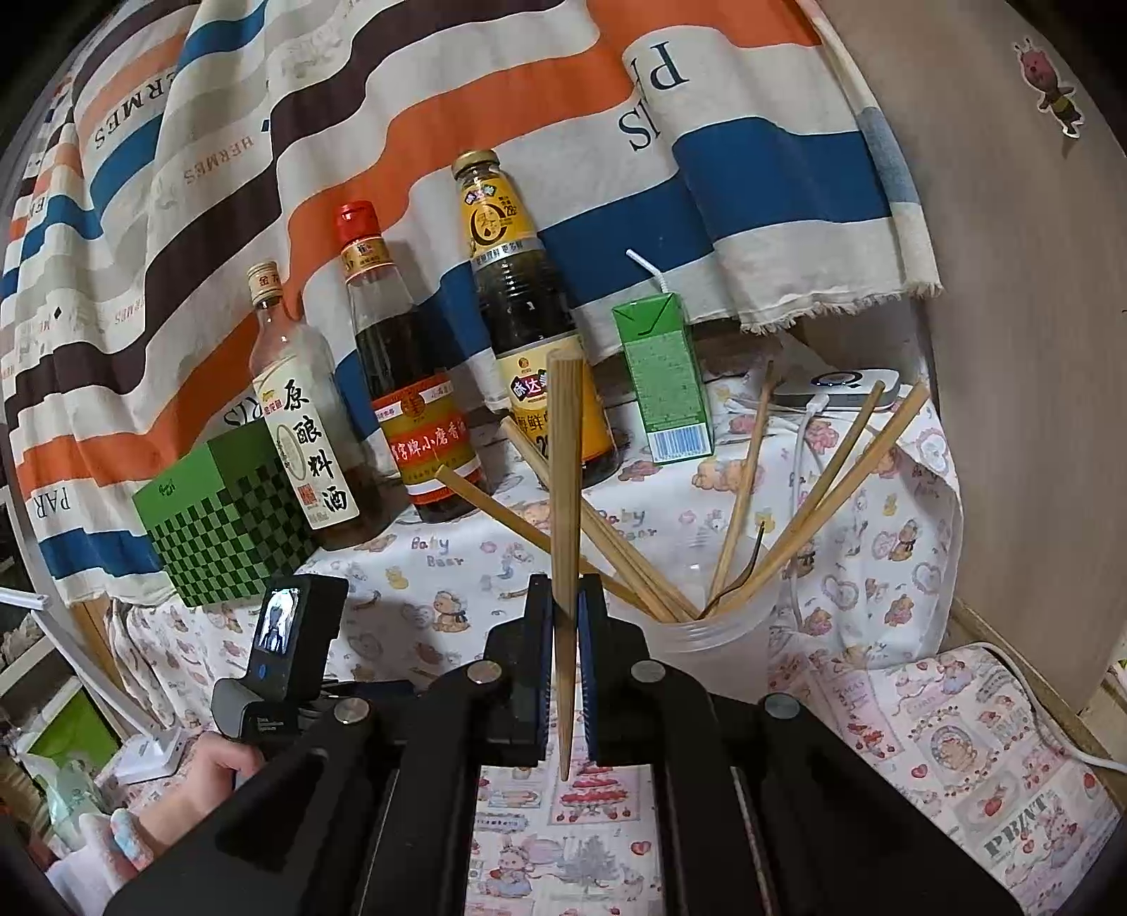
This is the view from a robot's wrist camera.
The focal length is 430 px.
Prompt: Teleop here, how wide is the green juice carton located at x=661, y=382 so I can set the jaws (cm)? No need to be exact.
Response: 4 cm

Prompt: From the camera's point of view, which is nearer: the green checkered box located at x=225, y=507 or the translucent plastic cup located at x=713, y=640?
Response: the translucent plastic cup

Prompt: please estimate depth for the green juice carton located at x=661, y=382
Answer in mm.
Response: 261 mm

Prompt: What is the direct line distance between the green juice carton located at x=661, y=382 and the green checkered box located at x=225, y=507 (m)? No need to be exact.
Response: 0.34 m

